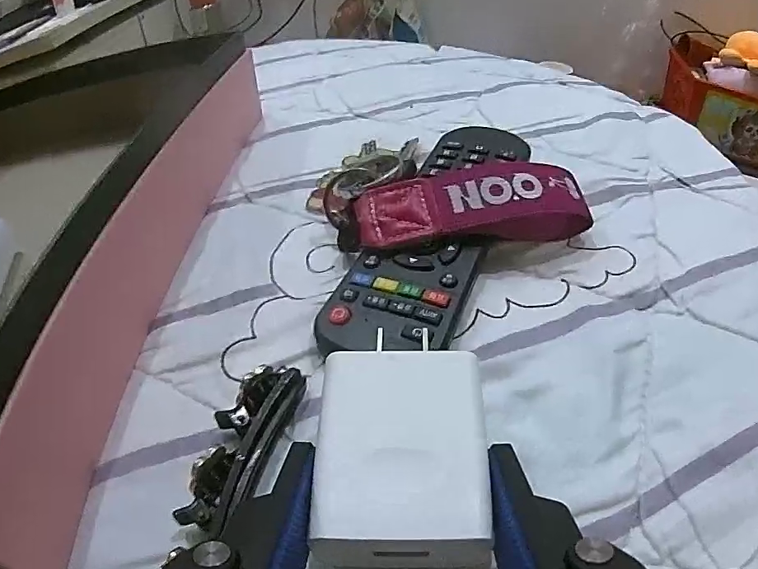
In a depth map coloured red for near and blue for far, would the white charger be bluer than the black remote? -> no
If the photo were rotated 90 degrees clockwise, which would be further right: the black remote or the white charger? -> the black remote
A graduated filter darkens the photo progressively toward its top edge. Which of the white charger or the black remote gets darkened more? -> the black remote
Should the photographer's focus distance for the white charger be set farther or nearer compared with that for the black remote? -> nearer
